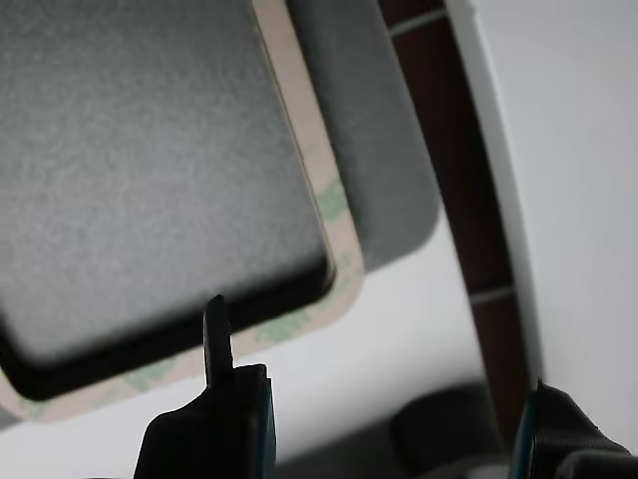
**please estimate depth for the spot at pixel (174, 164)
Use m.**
Approximately 0.241 m

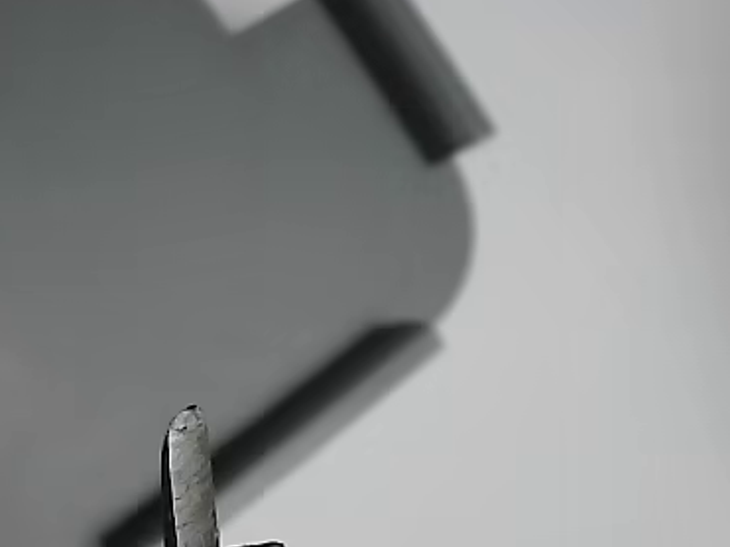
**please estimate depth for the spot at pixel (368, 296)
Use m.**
Approximately 0.329 m

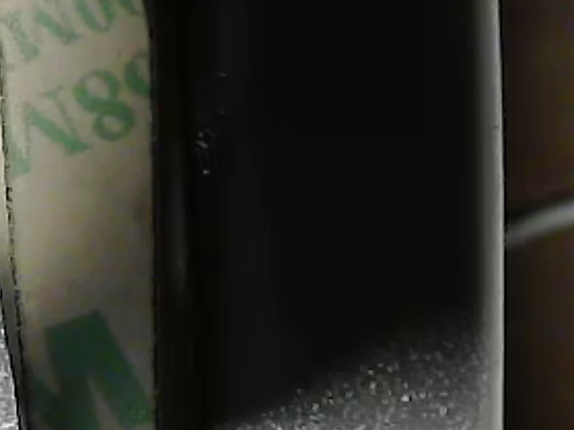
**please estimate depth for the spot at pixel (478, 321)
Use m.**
Approximately 0.135 m

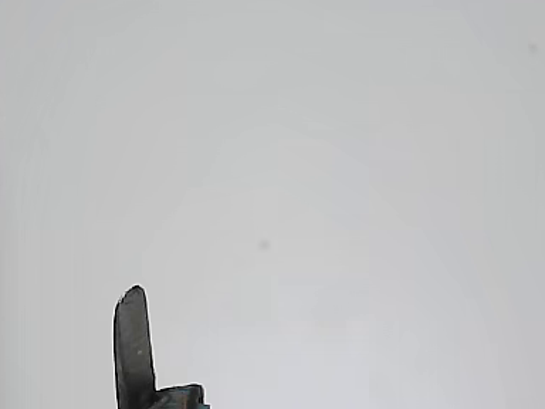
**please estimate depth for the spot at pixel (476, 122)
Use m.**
Approximately 0.318 m

